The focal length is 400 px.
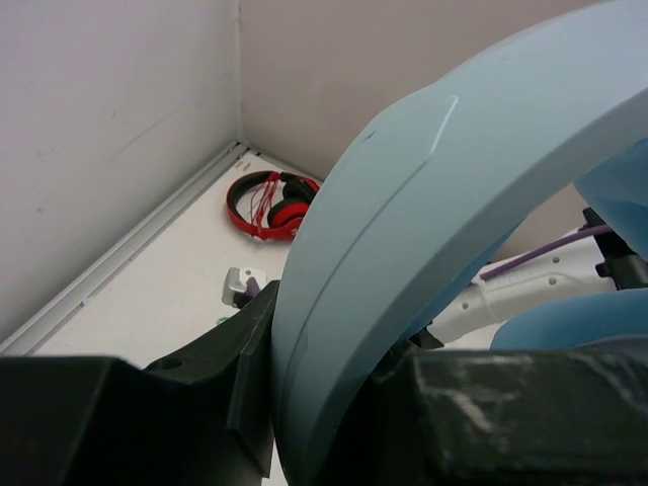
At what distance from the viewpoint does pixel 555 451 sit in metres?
0.031

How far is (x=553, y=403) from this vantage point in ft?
0.107

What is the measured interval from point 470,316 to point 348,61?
1.810ft

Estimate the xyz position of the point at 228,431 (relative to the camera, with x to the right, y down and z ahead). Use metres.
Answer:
(-0.016, 0.031, 0.065)

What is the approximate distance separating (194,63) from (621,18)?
2.565 feet

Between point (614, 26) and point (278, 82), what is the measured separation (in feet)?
2.805

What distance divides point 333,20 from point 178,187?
1.508 feet

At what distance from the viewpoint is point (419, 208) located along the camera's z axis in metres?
0.068

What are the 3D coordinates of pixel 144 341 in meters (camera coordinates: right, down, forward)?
(-0.290, 0.148, 0.624)

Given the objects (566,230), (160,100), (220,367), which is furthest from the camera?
(566,230)

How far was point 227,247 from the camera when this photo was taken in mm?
762

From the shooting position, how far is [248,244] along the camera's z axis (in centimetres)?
77.7

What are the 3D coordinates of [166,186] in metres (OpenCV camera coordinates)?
(-0.333, -0.128, 0.820)

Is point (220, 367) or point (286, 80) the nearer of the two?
point (220, 367)

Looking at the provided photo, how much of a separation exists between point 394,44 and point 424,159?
0.715 meters

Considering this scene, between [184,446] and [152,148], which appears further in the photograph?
[152,148]

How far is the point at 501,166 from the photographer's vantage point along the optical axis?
0.200 ft

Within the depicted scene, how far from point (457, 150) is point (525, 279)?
0.360 meters

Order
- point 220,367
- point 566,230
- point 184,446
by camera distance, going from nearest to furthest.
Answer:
point 184,446 < point 220,367 < point 566,230

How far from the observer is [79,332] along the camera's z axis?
0.611m

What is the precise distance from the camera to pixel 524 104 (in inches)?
2.49

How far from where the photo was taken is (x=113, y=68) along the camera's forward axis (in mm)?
574

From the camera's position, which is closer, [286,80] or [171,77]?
[171,77]
